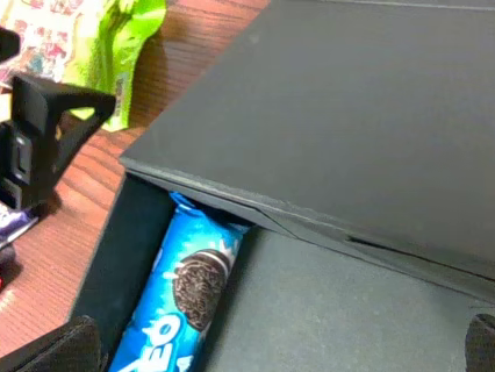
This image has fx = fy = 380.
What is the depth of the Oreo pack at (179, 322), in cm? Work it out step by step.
Real span ≈ 4.1 cm
Edges: (137, 307), (206, 332)
Span in pixels = sqrt((206 - 137)^2 + (332 - 307)^2) = 73 px
Distance = focal length * real span / span in pixels = 380 * 4.1 / 73 = 21.3 cm
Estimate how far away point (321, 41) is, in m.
0.243
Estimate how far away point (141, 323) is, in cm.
20.7
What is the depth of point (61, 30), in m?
0.311
